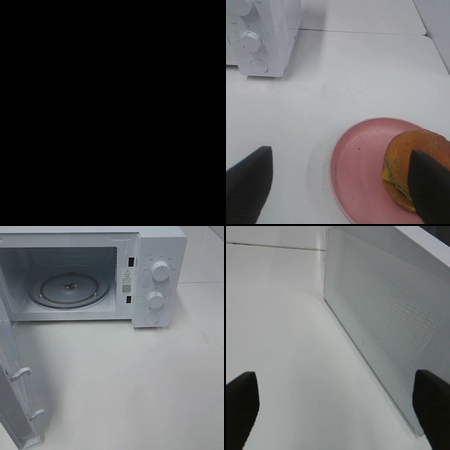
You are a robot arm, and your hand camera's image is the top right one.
### The pink plate at column 355, row 170 from the burger at column 426, row 143, distance?
My estimate is 124 mm.

### How far is pixel column 360, row 157 located from the white desk at column 348, row 79?
They're about 218 mm apart.

### Estimate depth: the white desk at column 348, row 79.
Maybe 542 mm.

